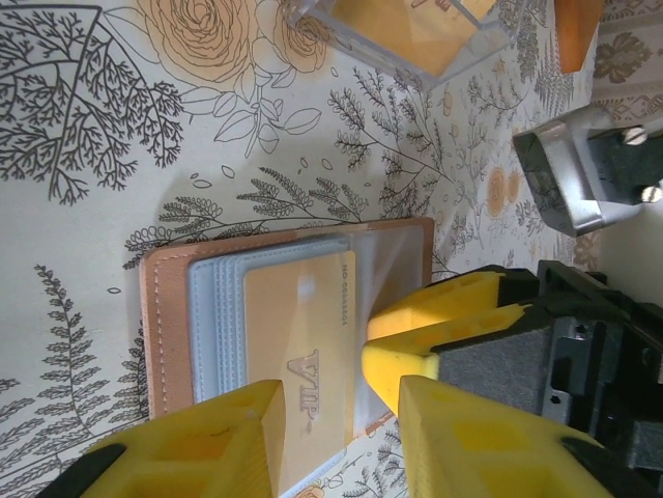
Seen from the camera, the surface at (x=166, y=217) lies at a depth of 11.6 centimetres.
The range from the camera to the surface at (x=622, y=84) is 56.7 centimetres.
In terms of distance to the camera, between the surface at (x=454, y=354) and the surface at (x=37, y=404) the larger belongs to the surface at (x=454, y=354).
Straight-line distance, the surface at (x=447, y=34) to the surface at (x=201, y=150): 13.1 centimetres.
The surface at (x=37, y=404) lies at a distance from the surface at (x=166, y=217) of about 5.6 centimetres.
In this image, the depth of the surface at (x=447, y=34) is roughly 18.5 centimetres.
